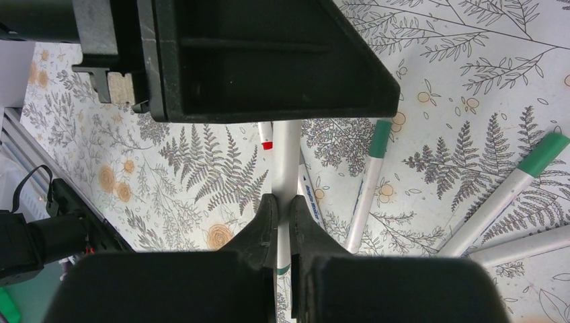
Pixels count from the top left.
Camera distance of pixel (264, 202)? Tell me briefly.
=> 4.9 inches.
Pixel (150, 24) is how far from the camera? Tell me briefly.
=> 3.2 inches.
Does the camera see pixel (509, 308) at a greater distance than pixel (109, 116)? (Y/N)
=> N.
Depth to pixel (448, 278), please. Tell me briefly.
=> Close to 1.3 inches.
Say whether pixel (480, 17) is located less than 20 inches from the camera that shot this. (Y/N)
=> Y.
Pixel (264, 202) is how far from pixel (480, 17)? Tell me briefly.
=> Straight line: 8.2 inches.
